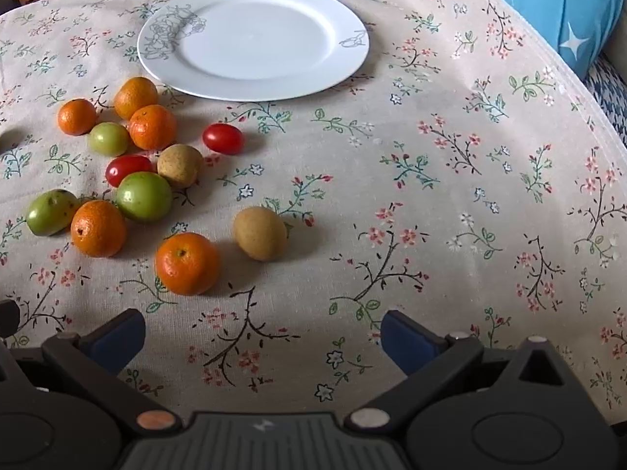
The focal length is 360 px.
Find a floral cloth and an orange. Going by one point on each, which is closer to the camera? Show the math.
Floral cloth: pixel (461, 187), depth ≈ 22.7 cm
Orange: pixel (187, 261), depth ≈ 17.6 cm
Compare the depths: 17.6 < 22.7
Closer to the camera: orange
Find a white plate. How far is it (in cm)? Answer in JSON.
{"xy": [244, 41], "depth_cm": 29.4}
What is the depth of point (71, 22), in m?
0.336
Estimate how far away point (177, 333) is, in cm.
18.2
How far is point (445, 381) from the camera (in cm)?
6.5
